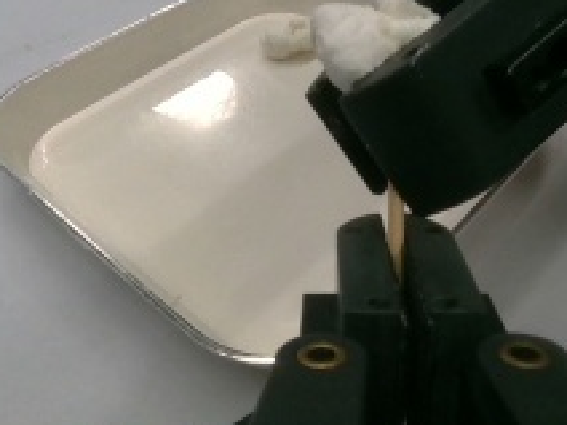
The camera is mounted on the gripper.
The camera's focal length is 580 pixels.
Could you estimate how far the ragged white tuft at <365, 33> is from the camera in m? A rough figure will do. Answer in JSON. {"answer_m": 0.09}
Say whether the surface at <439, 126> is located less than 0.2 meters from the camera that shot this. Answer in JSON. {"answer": true}
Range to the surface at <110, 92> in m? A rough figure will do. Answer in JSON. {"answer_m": 0.23}
